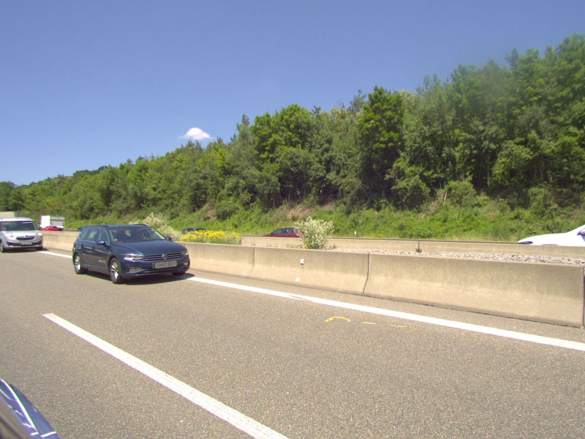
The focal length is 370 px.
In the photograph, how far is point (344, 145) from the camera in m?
46.0

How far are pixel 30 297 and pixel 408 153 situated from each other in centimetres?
3581

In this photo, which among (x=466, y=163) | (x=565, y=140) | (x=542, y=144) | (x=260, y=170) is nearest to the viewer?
(x=565, y=140)

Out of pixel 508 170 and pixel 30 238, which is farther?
pixel 508 170

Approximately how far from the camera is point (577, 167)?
2786 cm

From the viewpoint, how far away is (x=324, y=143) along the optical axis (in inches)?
1815

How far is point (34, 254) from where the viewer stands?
19.3 m

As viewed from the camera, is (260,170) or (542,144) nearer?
(542,144)

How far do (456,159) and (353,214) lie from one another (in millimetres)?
11808

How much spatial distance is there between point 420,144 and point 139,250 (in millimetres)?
33469

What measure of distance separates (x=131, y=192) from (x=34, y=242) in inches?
2488

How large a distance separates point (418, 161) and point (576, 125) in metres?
13.3

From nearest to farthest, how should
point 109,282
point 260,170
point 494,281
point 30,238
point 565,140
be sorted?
point 494,281
point 109,282
point 30,238
point 565,140
point 260,170

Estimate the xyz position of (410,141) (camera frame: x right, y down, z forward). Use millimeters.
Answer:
(12080, -7741, 37155)

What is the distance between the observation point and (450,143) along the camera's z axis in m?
36.5

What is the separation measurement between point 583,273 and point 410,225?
99.8 feet

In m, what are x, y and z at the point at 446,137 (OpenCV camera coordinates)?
(16.30, -8.41, 38.42)

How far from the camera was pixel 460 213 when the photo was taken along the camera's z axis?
3255cm

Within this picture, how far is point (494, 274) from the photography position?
566cm

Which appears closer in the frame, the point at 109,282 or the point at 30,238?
the point at 109,282

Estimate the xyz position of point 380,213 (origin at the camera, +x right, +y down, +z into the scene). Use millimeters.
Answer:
(9754, -687, 40281)

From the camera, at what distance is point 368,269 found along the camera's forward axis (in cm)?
728

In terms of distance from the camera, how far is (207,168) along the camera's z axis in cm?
6678
